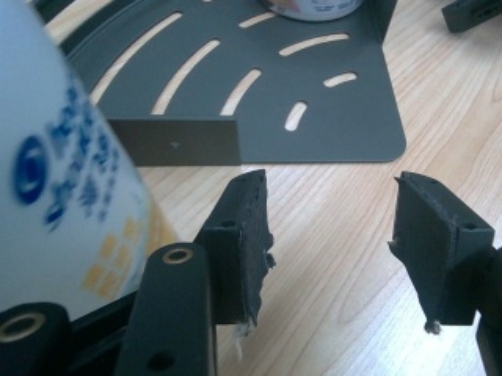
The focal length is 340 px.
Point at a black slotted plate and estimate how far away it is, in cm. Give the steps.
Pixel: (349, 130)
Endpoints: (85, 81), (389, 81)
Apparent size = 389 - 85 = 304 px
Actual size ≈ 19.6 cm
Distance from the camera = focal length · actual size / apparent size = 340 · 19.6 / 304 = 21.9 cm
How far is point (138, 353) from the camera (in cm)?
4.9
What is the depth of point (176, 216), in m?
0.175
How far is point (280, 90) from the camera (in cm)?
22.1
